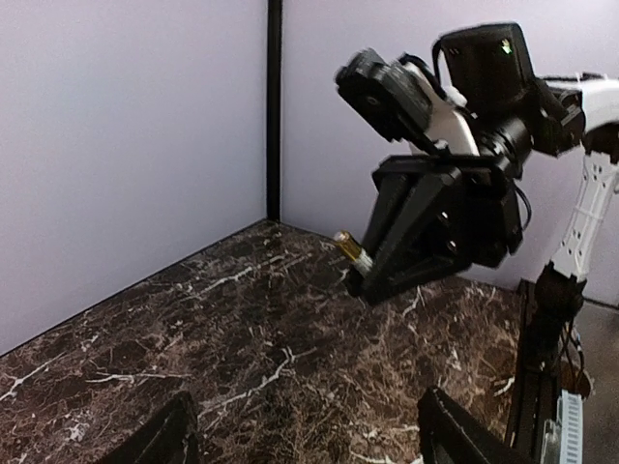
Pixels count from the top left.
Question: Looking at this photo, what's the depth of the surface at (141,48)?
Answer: 538mm

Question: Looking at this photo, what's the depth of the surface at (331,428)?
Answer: 362mm

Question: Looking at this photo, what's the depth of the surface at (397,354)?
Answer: 481mm

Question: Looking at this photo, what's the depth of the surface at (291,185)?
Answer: 983mm

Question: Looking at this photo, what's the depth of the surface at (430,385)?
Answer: 420mm

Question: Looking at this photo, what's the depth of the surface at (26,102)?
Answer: 386mm

